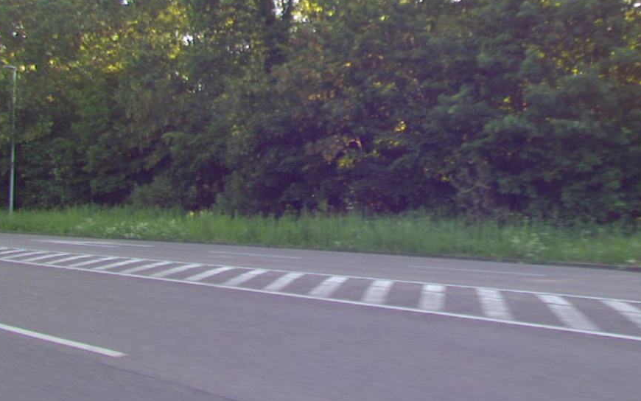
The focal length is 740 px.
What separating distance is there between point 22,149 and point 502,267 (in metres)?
32.1

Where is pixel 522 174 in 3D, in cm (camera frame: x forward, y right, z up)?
(2545, 708, 89)

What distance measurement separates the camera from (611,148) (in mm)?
25509

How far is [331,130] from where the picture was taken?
27.2m

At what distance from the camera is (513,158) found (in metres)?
26.1

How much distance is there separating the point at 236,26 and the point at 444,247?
21340mm

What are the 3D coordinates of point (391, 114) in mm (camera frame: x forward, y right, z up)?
(26357, 2596, 3019)

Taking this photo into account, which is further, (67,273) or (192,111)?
(192,111)

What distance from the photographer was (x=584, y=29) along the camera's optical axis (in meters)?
21.6

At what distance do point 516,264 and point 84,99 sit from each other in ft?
106

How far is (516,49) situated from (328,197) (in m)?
10.6

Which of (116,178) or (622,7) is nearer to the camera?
(622,7)

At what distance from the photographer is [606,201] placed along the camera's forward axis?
21.7 meters

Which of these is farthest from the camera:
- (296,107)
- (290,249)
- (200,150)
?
(200,150)

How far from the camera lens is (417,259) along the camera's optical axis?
63.2 feet

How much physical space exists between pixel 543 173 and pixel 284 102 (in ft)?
40.5

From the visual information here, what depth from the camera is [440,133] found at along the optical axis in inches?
958

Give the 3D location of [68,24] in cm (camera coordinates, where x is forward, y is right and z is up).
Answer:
(4253, -1444, 982)

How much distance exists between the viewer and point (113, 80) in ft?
146

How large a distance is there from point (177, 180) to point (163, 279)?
29.9 metres

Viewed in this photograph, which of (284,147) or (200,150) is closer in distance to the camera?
(284,147)

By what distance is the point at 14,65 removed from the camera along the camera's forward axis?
45.7 metres

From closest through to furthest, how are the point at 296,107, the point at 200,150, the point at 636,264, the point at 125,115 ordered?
the point at 636,264, the point at 296,107, the point at 200,150, the point at 125,115
